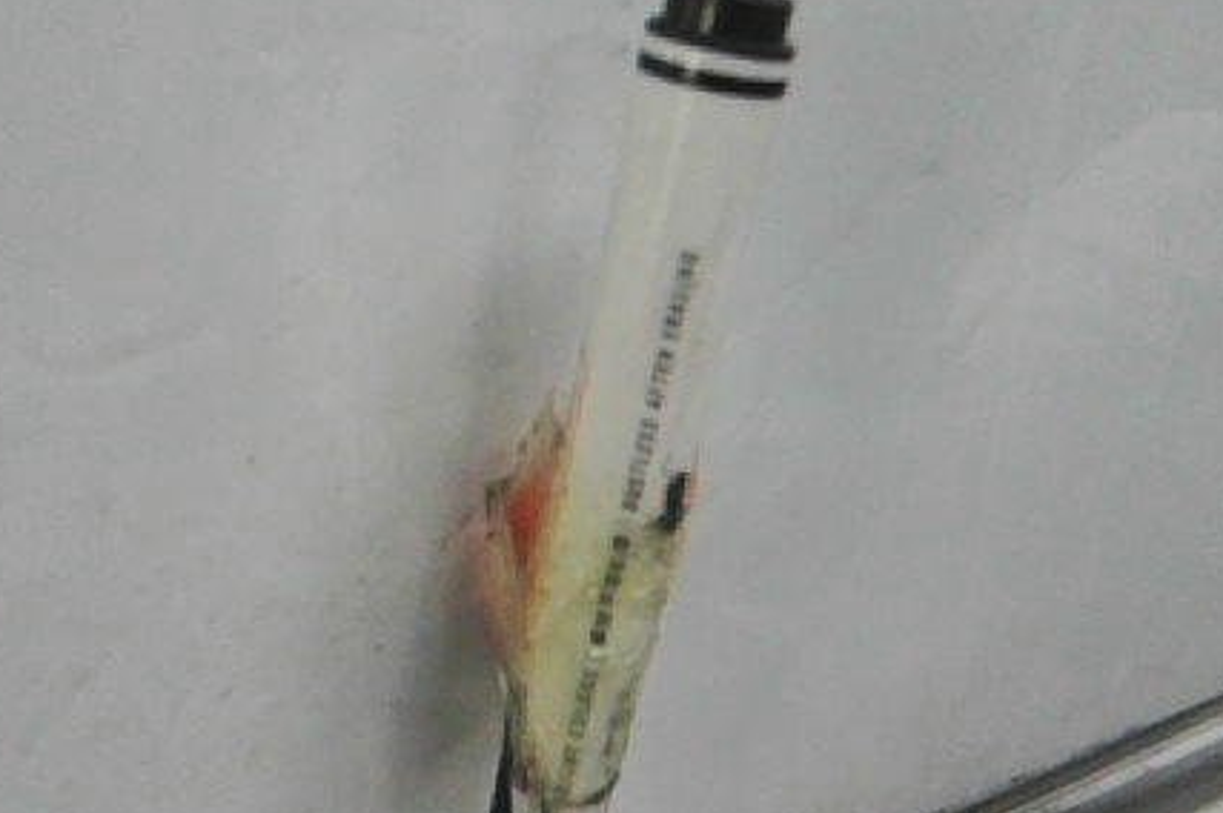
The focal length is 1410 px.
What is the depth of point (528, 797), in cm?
17.6
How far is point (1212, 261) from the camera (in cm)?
24.0
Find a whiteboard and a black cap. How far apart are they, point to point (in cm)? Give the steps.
Whiteboard: at (136, 259), depth: about 14.0 cm
Black cap: at (708, 12), depth: about 13.1 cm
Gap in the image plane: about 6.0 cm
Depth gap = 14.0 - 13.1 = 0.9 cm
Straight-line distance = sqrt(gap in the image plane^2 + depth gap^2) = sqrt(6.0^2 + 0.9^2) = 6.1 cm
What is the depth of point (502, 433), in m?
0.17
